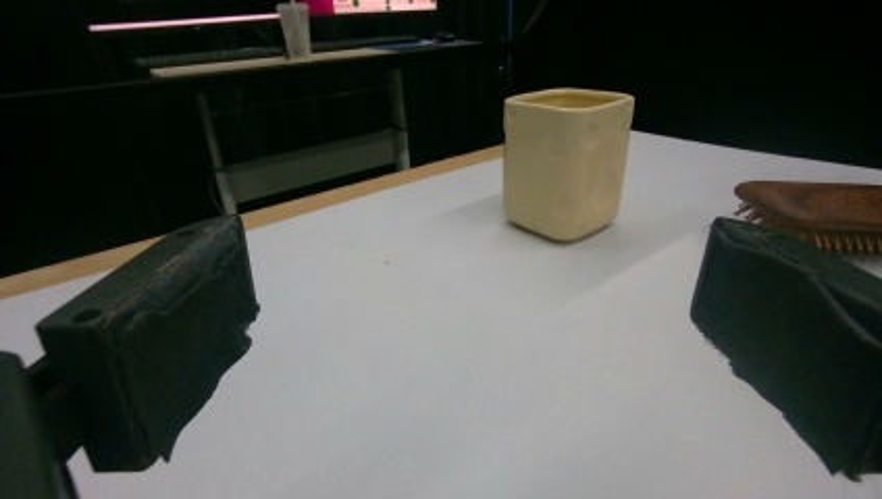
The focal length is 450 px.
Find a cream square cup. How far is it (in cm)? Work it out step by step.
Position in the image: (568, 161)
Edge pixels: (504, 162), (624, 167)
Span in the image = sqrt((624 - 504)^2 + (167 - 162)^2) = 120 px
Actual span ≈ 9.8 cm
Depth = focal length * actual span / span in the image = 450 * 9.8 / 120 = 36.8 cm
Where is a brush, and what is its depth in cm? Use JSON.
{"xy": [812, 204], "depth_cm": 35.7}
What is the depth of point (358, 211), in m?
0.469
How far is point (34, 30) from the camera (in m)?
1.233
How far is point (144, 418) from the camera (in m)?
0.063
